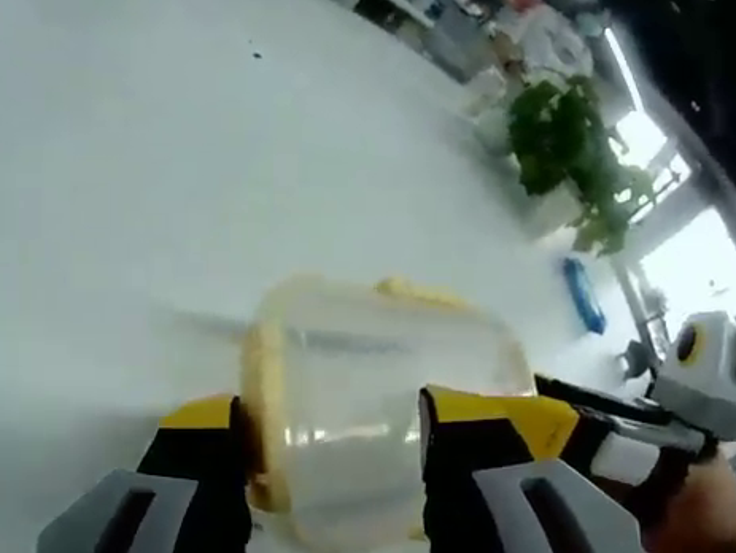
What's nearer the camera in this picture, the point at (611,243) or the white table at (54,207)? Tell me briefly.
the white table at (54,207)

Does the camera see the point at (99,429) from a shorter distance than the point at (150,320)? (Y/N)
Y

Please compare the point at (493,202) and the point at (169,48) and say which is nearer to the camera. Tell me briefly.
The point at (169,48), I think.

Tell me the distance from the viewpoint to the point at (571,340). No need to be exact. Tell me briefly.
Estimated at 499 mm.

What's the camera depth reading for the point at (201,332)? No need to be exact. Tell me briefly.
Roughly 161 mm.

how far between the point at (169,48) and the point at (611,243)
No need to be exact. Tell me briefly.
Roughly 817 mm in a straight line.

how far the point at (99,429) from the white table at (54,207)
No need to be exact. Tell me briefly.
It's about 124 mm.

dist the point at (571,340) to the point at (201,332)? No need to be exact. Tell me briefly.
~560 mm

